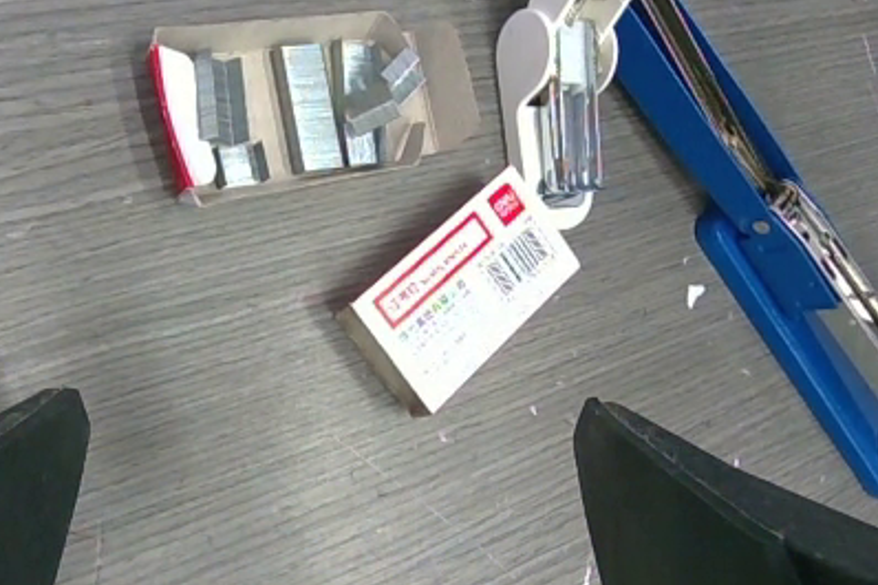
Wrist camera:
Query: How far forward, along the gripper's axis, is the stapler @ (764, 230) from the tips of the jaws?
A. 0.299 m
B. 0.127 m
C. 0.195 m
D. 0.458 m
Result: B.
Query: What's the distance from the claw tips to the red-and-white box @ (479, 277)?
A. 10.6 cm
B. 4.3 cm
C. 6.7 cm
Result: A.
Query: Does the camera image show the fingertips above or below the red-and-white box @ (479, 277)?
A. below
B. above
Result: A.
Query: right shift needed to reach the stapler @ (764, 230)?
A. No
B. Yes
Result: B.
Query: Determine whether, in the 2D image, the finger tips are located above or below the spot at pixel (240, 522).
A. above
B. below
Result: A.
